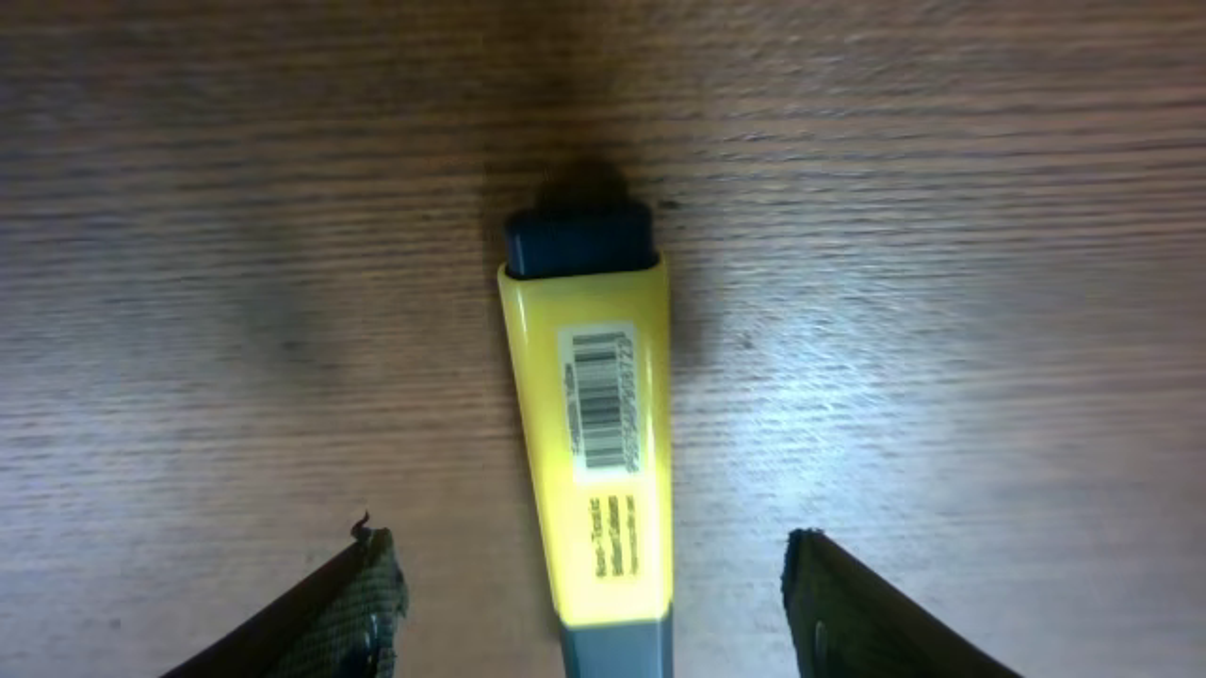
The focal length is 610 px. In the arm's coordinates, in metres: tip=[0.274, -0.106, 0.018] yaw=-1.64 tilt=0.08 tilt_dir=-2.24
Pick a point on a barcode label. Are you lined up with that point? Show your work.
Barcode label: pixel (603, 400)
Where the gripper would land: (591, 496)
Error right in the picture ≈ 0.003 m
Error up in the picture ≈ 0.020 m
Picture right, in the arm's axes = (cos(yaw), sin(yaw)) = (cos(-1.64), sin(-1.64)) = (-0.069, -0.998)
Picture up, in the arm's axes = (-sin(yaw), cos(yaw)) = (0.998, -0.069)
Move = error right × picture right + error up × picture up = 0.003 × (-0.069, -0.998) + 0.020 × (0.998, -0.069) = (0.020, -0.004) m
Goal = tip + move = (0.274, -0.106) + (0.020, -0.004) = (0.294, -0.110) m
Length of the move = √(0.020² + (-0.004)²) = 0.02040 m
Lined up (within 0.02 m)? 0.02040 ≥ 0.02, so no
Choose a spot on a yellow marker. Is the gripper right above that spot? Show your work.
Yellow marker: pixel (602, 469)
Where the gripper would land: (591, 496)
Error right in the picture ≈ 0.003 m
Error up in the picture ≈ 0.005 m
Picture right, in the arm's axes = (cos(yaw), sin(yaw)) = (cos(-1.64), sin(-1.64)) = (-0.069, -0.998)
Picture up, in the arm's axes = (-sin(yaw), cos(yaw)) = (0.998, -0.069)
Move = error right × picture right + error up × picture up = 0.003 × (-0.069, -0.998) + 0.005 × (0.998, -0.069) = (0.005, -0.003) m
Goal = tip + move = (0.274, -0.106) + (0.005, -0.003) = (0.279, -0.109) m
Length of the move = √(0.005² + (-0.003)²) = 0.006 m
Lined up (within 0.02 m)? 0.006 < 0.02, so yes
